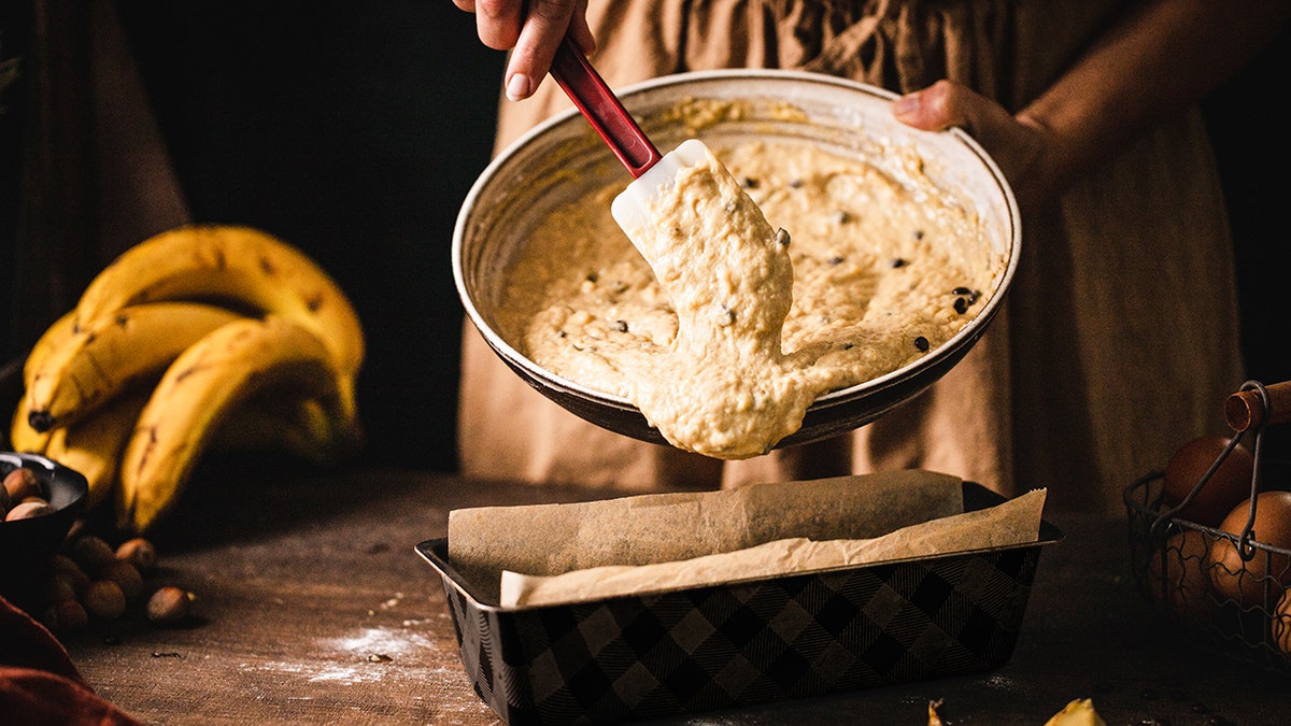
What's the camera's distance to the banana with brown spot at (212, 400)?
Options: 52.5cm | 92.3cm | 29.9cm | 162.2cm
92.3cm
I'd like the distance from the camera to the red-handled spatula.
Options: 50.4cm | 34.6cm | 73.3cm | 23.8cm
73.3cm
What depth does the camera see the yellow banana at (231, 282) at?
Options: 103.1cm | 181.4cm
103.1cm
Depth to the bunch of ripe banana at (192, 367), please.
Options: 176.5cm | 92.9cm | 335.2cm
92.9cm
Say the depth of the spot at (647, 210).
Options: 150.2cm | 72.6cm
72.6cm
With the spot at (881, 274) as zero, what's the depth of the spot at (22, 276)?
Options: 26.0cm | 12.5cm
26.0cm
